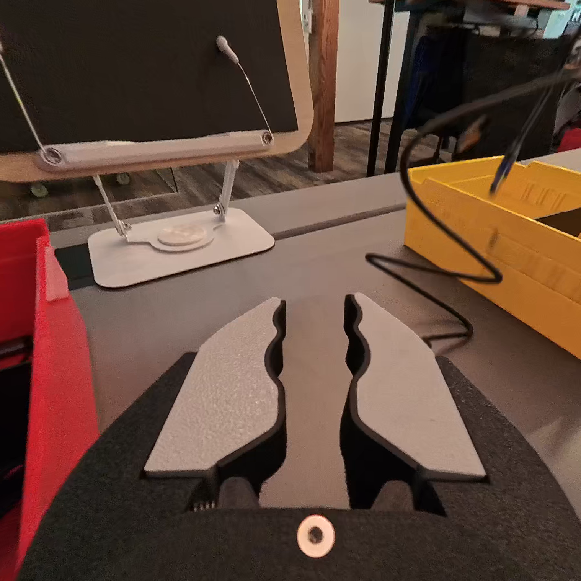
depth diff the spot at pixel (428, 147) - the spot at pixel (9, 194) (centimetres): 138.8
the spot at pixel (483, 354) z distance from camera (centimetres): 27.1
the spot at pixel (144, 188) distance to camera (centimetres): 287.4
